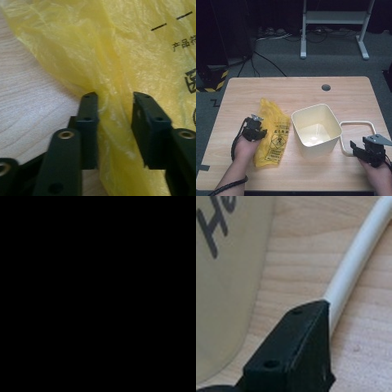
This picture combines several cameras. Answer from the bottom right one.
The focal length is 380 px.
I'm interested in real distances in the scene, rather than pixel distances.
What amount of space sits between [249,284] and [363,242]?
5.7 cm

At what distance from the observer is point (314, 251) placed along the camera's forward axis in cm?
20.6

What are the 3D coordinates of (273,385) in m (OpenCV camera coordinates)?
(-0.003, 0.017, 0.072)

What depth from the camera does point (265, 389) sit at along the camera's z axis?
0.238ft

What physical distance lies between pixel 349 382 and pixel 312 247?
8.1cm

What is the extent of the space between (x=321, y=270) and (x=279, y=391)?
12.9 centimetres

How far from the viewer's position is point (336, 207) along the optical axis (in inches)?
8.79

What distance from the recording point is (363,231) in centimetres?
18.7

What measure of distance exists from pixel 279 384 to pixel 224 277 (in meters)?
0.10

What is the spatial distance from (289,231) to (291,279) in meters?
0.04

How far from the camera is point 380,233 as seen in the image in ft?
0.63

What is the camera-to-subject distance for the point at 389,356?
6.22 inches

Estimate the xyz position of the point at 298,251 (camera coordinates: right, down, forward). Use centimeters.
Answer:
(0.3, -2.3, 20.8)

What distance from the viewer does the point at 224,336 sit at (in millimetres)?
168

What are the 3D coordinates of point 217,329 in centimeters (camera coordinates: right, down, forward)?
(-2.8, 1.4, 16.2)

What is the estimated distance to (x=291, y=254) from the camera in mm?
208

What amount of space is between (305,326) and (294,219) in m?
0.14

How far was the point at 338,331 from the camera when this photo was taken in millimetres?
172
